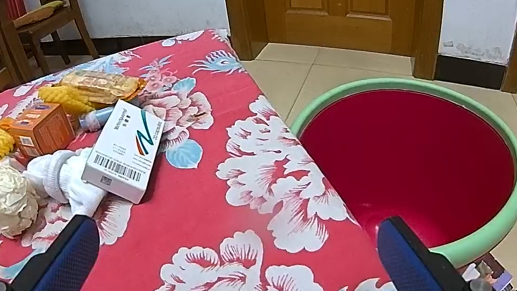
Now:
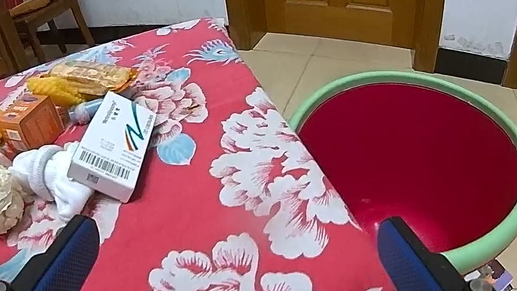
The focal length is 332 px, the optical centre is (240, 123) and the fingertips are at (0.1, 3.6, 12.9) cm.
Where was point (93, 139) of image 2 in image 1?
[106, 144]
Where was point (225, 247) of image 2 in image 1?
[232, 243]
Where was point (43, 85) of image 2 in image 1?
[55, 94]
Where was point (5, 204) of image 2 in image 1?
[20, 206]
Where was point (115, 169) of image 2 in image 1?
[127, 171]
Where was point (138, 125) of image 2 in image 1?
[148, 131]
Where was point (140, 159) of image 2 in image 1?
[151, 163]
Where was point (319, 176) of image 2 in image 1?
[319, 177]
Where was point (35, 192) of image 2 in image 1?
[50, 195]
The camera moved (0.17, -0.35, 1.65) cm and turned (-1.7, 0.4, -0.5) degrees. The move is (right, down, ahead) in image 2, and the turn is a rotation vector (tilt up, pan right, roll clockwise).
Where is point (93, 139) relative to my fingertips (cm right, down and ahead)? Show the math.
In image 1: (106, 144)
Lens distortion: too large to triangulate
Depth ≈ 22.6 cm
Right of the camera ≈ -10.8 cm
Down from the camera ≈ 1.2 cm
Offset = (right, down, depth) − fingertips = (-10.8, 1.2, 22.6) − (0.1, 3.6, 12.9) = (-10.9, -2.4, 9.7) cm
Between the fingers? no
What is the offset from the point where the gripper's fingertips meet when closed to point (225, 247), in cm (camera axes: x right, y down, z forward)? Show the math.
In image 1: (232, 243)
Lens distortion: small
Without the rotation = (232, 243) rotated by (1.7, -0.4, 0.5) degrees = (229, 232)
Disparity in y = 232 − 247 = -15 px
Pixels from centre = 232 − 123 = 109 px
Depth = (focal length × move down − pixels from centre × move ahead) / disparity = (332 × (-0.35) − 109 × 1.65) / (-15) = (-116.2 − 179.85) / (-15) = -296.05 / (-15) = 19.7 cm
Right of the camera ≈ -1.0 cm
Down from the camera ≈ 7.8 cm
Offset = (right, down, depth) − fingertips = (-1.0, 7.8, 19.7) − (0.1, 3.6, 12.9) = (-1.1, 4.2, 6.8) cm
Between the fingers? no
